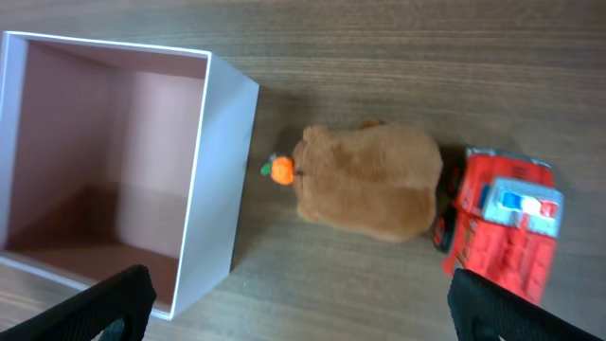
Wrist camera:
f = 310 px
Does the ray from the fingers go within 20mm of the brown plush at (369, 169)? No.
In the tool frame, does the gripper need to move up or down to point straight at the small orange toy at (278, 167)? Down.
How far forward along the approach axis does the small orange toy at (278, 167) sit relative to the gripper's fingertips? Roughly 14.9cm.
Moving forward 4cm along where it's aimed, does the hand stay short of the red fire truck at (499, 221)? Yes.
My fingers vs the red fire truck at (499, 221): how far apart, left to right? 12.3cm right.
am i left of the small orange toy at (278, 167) No.
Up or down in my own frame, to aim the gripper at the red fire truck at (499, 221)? Down.
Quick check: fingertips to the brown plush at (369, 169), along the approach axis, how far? Roughly 10.3cm.
